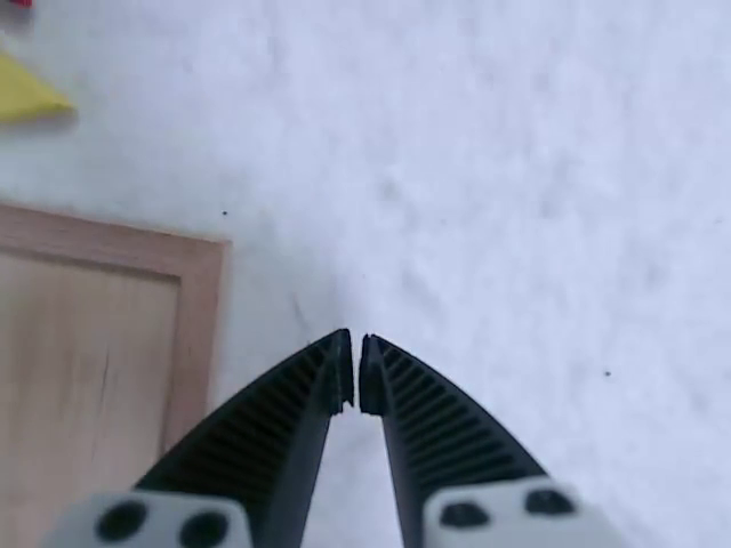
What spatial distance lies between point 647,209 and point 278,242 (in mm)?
92

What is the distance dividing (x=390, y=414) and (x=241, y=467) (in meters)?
0.029

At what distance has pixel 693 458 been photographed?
0.455ft

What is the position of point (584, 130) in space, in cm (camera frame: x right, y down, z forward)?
(5.4, -3.2, 12.4)

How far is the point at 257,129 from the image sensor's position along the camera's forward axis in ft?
0.423

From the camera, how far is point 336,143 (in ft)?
0.421

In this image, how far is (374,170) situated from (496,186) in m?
0.030

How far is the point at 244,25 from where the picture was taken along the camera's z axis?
0.408 ft

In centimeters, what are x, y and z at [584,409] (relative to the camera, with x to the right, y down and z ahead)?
(6.0, 3.8, 13.8)

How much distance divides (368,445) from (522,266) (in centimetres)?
6.4

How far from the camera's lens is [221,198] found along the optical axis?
13.3 cm

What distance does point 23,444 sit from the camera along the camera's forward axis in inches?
5.83

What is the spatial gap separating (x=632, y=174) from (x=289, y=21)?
90 millimetres

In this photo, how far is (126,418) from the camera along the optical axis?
142mm

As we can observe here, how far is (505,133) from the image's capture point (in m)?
0.126

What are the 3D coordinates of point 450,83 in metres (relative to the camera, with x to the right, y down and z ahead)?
(0.022, -0.044, 0.124)

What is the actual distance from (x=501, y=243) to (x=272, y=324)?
63mm

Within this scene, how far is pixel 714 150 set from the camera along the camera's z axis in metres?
0.123
